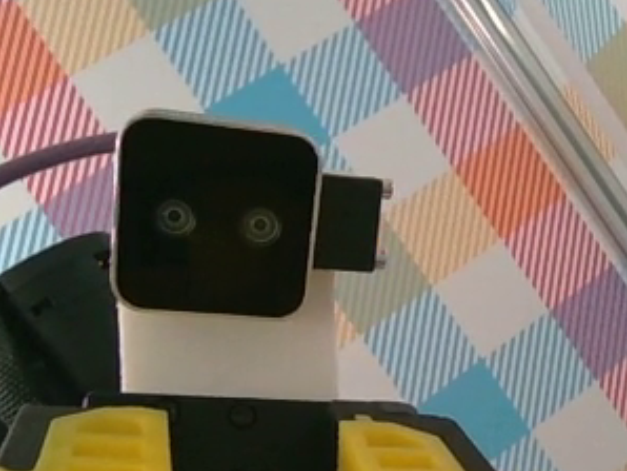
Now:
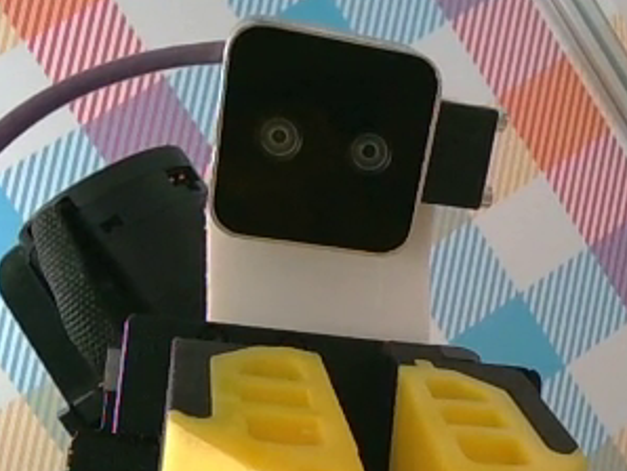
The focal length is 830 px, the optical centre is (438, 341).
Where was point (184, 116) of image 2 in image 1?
hidden
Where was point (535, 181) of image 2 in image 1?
[494, 248]
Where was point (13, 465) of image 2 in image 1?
out of view
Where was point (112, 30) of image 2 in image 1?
[70, 111]
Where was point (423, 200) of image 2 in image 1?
moved
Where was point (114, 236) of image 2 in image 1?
moved
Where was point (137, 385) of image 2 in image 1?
moved
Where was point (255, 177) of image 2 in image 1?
moved
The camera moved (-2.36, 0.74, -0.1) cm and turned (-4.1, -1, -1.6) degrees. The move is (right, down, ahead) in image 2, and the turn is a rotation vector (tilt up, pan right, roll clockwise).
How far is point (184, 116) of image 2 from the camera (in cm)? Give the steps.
Same point in image 1: hidden, so can't triangulate
Depth ≈ 75.8 cm
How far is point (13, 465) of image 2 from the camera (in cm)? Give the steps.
Same point in image 1: out of view, so can't triangulate
Depth ≈ 72.8 cm
